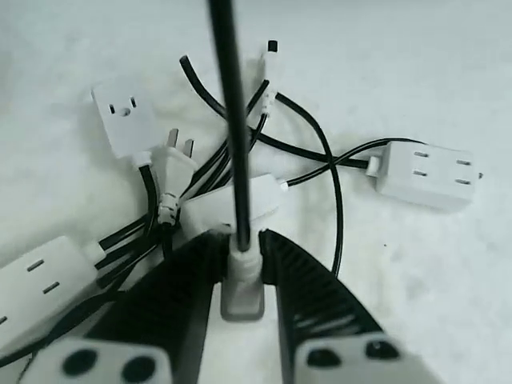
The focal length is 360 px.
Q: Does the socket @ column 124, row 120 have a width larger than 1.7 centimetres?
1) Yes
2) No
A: 1
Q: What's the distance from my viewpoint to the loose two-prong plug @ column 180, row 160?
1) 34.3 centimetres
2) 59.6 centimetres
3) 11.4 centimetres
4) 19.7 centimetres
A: 4
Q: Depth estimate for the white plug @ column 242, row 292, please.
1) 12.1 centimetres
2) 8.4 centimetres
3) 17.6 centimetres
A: 1
